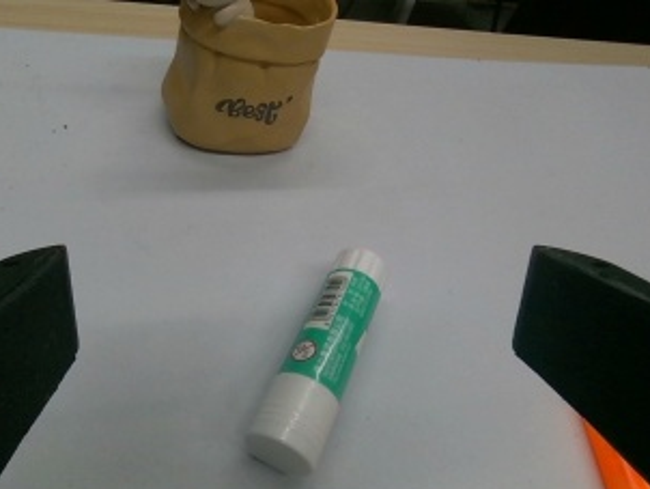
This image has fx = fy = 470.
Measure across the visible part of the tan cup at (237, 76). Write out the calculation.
Actual span ~ 7.8 cm
Endpoints: (166, 76), (313, 76)
Apparent span = 313 - 166 = 147 px
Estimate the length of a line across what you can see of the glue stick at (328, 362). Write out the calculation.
Actual span ~ 2.2 cm
Endpoints: (294, 347), (349, 372)
Apparent span = sqrt((349 - 294)**2 + (372 - 347)**2) = 60 px
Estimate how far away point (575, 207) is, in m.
0.30
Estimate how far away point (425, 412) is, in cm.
19.2
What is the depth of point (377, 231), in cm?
25.2
